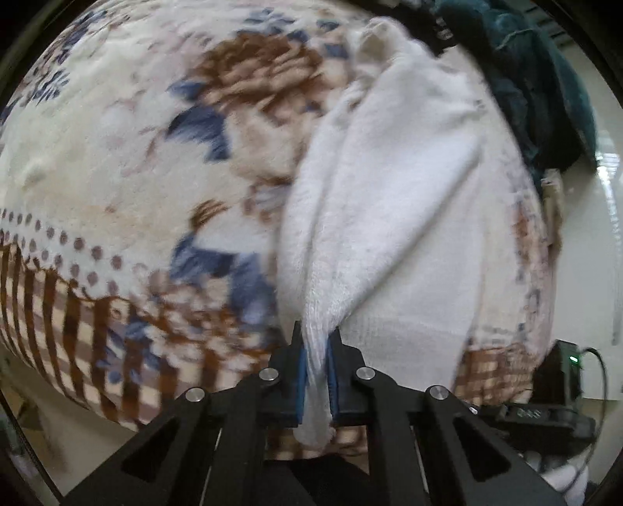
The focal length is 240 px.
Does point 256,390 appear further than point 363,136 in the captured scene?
No

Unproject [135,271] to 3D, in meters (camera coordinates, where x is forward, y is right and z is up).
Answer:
(0.132, -0.125, -0.005)

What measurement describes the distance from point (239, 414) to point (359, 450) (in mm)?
209

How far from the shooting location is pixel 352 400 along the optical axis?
0.071 m

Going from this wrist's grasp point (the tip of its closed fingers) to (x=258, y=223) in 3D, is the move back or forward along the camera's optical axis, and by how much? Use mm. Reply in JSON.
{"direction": "forward", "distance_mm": 40}

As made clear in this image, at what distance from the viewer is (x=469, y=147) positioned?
234mm

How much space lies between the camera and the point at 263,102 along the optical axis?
0.177 metres

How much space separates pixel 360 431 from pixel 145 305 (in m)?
0.219

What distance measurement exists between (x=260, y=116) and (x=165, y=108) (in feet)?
0.289

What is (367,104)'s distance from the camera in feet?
0.563

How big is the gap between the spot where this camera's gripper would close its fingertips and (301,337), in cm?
2.3

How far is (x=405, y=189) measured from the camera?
0.557 feet

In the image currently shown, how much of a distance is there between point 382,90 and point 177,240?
22.5cm

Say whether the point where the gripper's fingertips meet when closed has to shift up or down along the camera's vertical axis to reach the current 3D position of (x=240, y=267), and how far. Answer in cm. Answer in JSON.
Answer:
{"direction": "up", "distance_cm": 3.2}

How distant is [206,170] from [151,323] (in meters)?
0.119

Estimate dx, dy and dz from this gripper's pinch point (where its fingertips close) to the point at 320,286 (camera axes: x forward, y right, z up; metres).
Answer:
(-0.005, 0.004, 0.023)

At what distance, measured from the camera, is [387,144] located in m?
0.175

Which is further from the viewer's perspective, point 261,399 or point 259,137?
point 259,137

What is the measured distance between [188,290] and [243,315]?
4.3 cm

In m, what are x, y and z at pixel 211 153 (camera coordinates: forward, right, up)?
(0.158, -0.079, 0.085)

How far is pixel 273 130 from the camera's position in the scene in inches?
7.06

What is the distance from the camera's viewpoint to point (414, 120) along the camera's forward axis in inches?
7.66

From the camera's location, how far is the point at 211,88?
0.516 feet

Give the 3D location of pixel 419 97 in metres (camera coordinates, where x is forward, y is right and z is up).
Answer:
(0.202, 0.120, 0.190)

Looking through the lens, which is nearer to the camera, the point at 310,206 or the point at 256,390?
the point at 256,390
